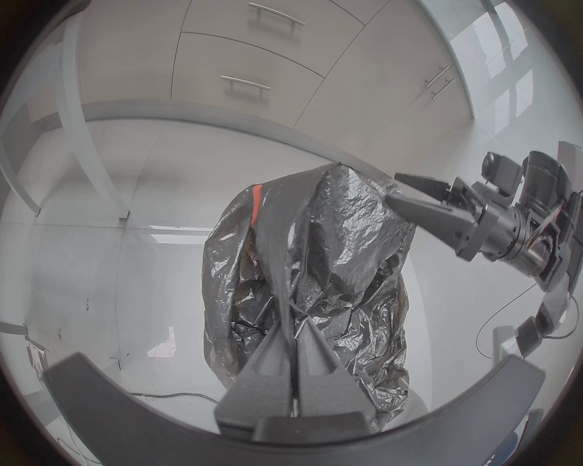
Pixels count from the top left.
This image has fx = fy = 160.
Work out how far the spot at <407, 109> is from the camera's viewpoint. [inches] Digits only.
18.2
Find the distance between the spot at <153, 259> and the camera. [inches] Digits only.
10.7
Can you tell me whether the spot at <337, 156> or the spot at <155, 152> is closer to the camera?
spot at <155, 152>
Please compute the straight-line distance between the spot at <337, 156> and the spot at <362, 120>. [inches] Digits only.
9.7
